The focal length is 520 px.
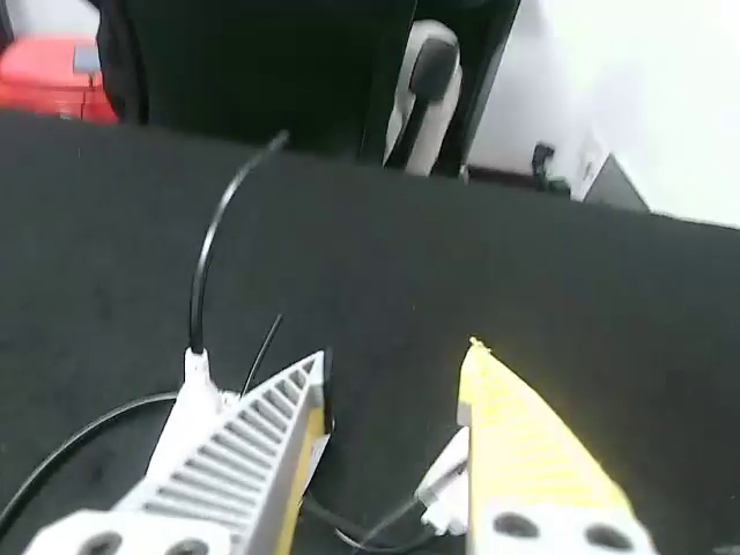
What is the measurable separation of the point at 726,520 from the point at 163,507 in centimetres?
30.7

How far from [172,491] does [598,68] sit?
137.5 cm

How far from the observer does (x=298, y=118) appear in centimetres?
68.4

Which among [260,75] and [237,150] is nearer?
[237,150]

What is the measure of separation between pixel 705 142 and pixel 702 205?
0.352 ft

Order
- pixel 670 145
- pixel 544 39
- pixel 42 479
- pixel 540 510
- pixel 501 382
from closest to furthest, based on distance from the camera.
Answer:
pixel 540 510 < pixel 501 382 < pixel 42 479 < pixel 670 145 < pixel 544 39

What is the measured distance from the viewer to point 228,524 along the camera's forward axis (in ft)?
0.249

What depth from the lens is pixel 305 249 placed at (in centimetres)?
38.0

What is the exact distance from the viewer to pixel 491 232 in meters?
0.425

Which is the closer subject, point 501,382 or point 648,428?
point 501,382

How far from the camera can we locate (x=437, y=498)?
257mm

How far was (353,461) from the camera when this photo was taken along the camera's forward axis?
26.7 centimetres

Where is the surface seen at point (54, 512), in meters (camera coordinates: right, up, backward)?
(-0.133, -0.106, -0.232)

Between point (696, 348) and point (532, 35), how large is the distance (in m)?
1.055

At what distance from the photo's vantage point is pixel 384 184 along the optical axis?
45.4 centimetres

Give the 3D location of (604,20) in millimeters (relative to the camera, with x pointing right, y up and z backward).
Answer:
(538, 547, -1152)

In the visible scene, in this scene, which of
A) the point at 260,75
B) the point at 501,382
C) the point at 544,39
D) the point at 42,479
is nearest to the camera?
the point at 501,382

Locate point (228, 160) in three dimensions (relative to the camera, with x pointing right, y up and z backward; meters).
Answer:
(-0.110, 0.094, -0.448)

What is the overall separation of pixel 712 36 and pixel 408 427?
97.8 cm

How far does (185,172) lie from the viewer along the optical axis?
0.425 m

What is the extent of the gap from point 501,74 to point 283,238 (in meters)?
1.091

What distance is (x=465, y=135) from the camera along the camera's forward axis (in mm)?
1374

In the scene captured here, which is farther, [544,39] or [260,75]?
[544,39]
